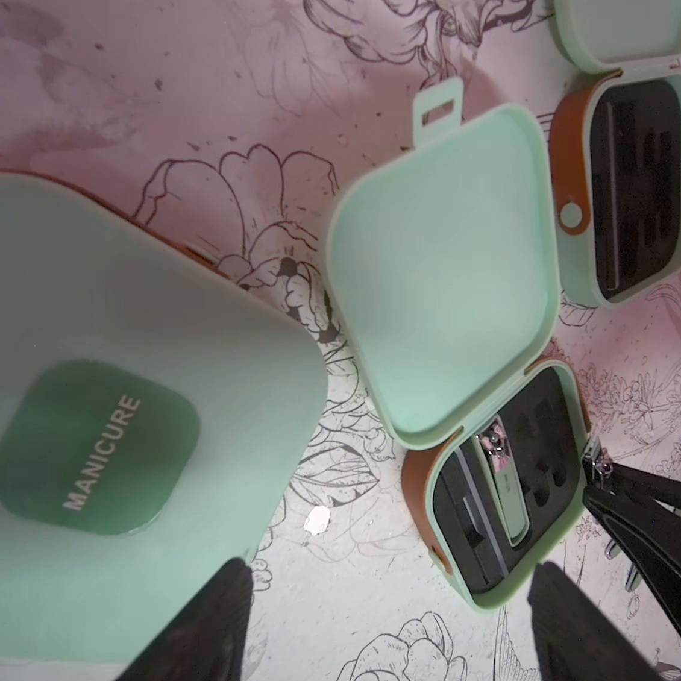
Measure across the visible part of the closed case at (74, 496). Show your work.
True size ≈ 11.3 cm
Endpoints: (68, 660), (87, 198)
Apparent size = √((87 − 68)² + (660 − 198)²) = 462 px
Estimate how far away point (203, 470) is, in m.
0.12
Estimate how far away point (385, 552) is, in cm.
19.4
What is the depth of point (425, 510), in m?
0.18
